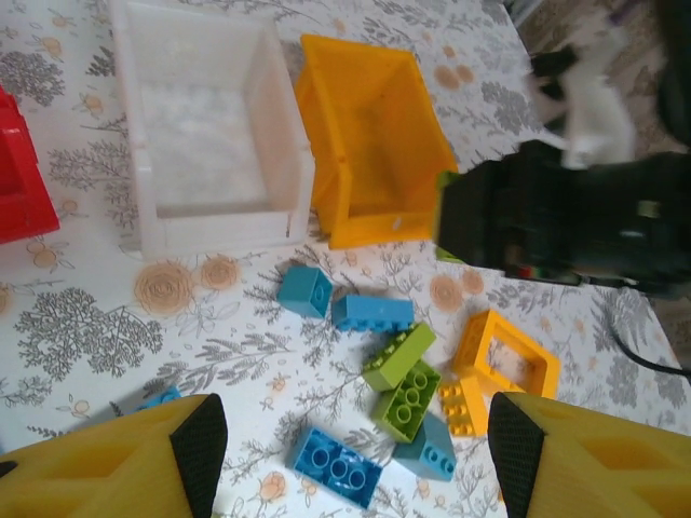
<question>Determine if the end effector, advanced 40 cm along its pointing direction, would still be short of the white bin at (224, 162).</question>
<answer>Nope</answer>
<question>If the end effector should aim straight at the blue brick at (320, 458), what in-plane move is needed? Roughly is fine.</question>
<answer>2 cm left / 19 cm down</answer>
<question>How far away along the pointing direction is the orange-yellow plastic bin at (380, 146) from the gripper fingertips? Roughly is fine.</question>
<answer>Roughly 39 cm</answer>
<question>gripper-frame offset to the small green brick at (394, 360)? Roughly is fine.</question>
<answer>3 cm right / 15 cm down / 20 cm forward</answer>
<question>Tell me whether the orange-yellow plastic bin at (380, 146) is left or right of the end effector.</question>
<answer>Right</answer>
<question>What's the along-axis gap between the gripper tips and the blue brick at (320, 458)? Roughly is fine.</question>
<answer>Roughly 14 cm</answer>
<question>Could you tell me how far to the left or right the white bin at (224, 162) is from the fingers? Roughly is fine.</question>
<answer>11 cm left</answer>
